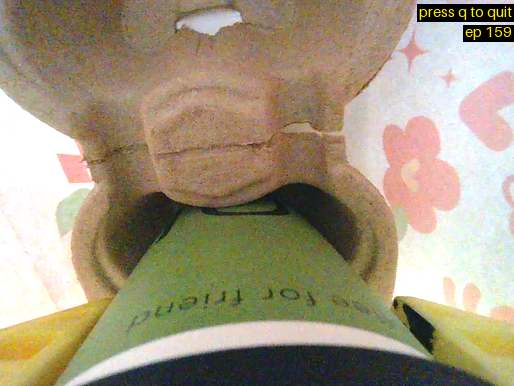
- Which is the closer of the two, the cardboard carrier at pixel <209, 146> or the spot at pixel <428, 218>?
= cardboard carrier at pixel <209, 146>
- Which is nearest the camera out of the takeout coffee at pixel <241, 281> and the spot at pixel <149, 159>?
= takeout coffee at pixel <241, 281>
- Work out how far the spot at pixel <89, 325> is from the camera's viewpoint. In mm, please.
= 74
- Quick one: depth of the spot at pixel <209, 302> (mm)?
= 54
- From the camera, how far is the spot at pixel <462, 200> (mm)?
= 131
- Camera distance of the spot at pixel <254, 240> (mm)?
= 72
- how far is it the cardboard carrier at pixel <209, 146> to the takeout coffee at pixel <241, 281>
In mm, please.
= 37
